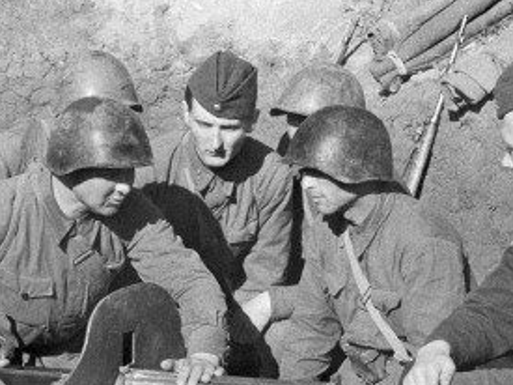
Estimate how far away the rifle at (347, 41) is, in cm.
878.1
